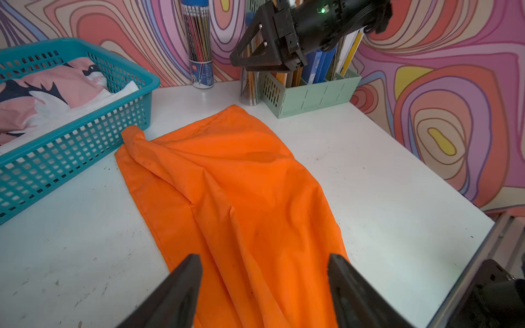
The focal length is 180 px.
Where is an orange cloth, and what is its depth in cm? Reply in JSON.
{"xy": [263, 216], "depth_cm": 34.1}
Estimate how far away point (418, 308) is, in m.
0.295
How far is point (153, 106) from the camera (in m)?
0.484
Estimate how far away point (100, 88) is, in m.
0.413
